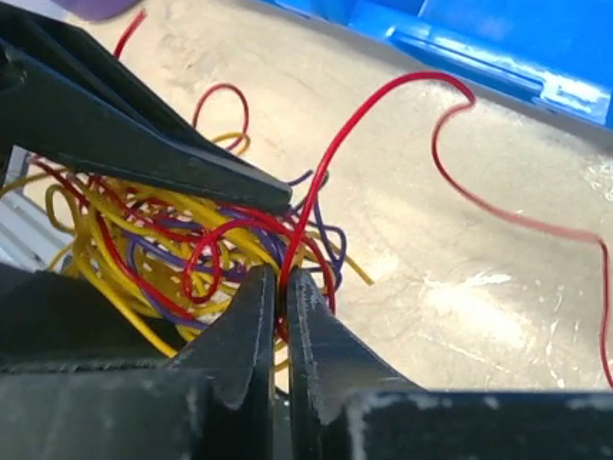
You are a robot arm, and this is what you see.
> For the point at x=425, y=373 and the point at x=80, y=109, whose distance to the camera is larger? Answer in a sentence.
Comparing the point at x=425, y=373 with the point at x=80, y=109, the object at greater depth is the point at x=425, y=373.
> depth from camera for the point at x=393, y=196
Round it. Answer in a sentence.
Measured from the camera, the point at x=393, y=196 is 31 cm away.
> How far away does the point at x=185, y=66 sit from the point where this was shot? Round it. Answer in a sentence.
Relative to the camera, the point at x=185, y=66 sits at a depth of 43 cm.
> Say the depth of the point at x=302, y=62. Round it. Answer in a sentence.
From where the picture was taken, the point at x=302, y=62 is about 36 cm away.
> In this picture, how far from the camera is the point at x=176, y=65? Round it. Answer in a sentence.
The estimated depth of the point at x=176, y=65 from the camera is 43 cm.
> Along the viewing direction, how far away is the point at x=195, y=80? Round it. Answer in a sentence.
Along the camera's viewing axis, the point at x=195, y=80 is 42 cm out.
